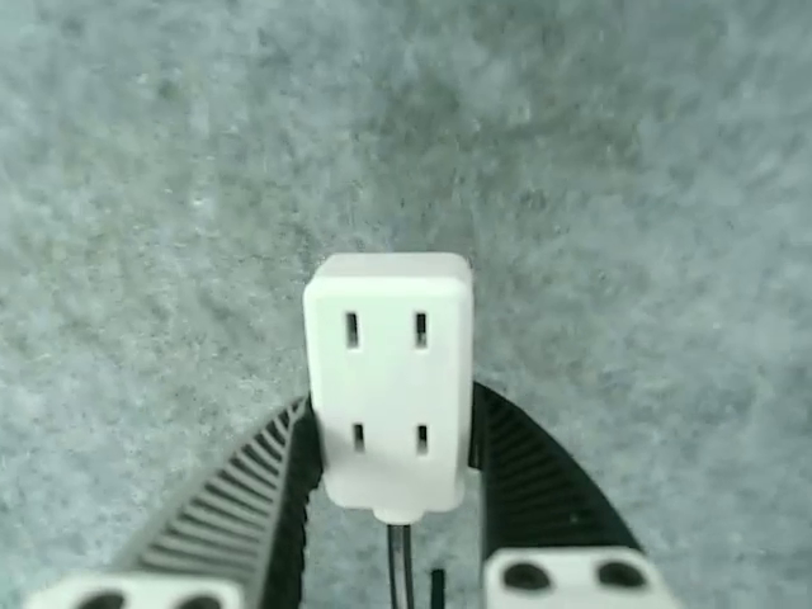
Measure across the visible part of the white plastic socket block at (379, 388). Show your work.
Physical size ≈ 2.9 cm
Edges: (311, 389), (471, 387)
Size in the image = √((471 - 311)² + (389 - 387)²) = 160 px
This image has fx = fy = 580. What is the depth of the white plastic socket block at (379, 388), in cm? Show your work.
Distance from the camera = focal length × physical size / size in the image = 580 × 2.9 / 160 = 10.5 cm
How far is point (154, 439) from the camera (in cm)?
18.8
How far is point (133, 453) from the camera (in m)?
0.192
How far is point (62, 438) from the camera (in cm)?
19.1
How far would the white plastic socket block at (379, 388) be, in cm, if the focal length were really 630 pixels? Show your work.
Distance from the camera = focal length × physical size / size in the image = 630 × 2.9 / 160 = 11.4 cm
